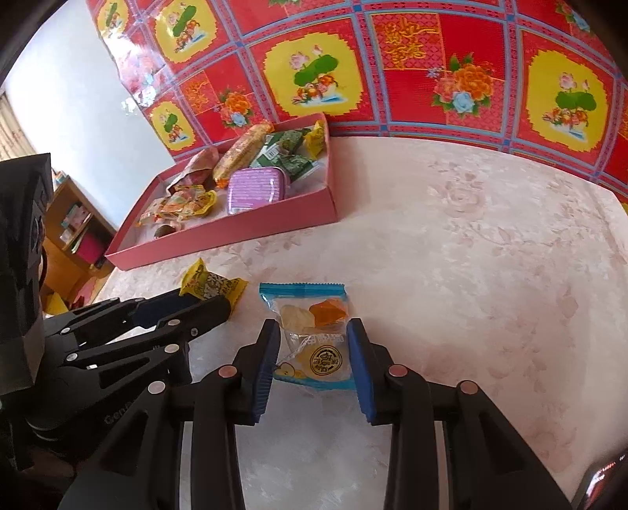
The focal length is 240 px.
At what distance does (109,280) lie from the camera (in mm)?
240

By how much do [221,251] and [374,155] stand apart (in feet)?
0.570

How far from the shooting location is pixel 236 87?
0.813 feet

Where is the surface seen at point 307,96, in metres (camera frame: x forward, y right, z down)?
(0.238, -0.009, -0.198)

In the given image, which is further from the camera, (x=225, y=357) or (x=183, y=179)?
(x=183, y=179)

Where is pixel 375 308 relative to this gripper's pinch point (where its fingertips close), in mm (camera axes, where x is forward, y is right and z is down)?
(3, 33, -10)

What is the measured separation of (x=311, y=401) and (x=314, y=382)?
18 mm

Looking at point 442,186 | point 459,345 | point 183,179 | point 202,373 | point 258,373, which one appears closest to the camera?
point 258,373

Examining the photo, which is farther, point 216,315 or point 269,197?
point 269,197

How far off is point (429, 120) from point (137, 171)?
732mm

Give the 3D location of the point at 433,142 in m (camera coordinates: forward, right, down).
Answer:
(0.213, 0.126, -0.130)

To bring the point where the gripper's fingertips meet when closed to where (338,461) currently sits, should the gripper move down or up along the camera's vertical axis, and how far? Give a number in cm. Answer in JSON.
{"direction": "down", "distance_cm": 6.1}

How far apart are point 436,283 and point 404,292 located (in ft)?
0.068

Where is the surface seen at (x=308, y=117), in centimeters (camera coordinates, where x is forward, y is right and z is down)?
(25.7, -0.8, -17.9)

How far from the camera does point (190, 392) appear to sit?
6.5 cm

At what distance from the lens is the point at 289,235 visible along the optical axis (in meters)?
0.185

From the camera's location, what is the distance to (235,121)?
299 mm

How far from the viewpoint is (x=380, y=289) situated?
0.139 m

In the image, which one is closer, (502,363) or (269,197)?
(502,363)

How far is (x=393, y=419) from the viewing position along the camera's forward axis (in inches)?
2.42

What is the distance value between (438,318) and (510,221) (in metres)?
0.101

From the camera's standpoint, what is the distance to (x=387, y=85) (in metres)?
0.193

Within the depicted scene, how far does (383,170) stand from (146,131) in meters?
0.505

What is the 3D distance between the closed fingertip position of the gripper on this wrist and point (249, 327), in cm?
4.7

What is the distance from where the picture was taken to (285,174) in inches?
6.99

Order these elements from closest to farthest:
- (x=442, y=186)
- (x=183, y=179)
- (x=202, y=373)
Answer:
(x=202, y=373)
(x=442, y=186)
(x=183, y=179)

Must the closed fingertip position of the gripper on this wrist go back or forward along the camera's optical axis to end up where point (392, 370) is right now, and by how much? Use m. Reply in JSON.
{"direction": "back", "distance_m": 0.054}
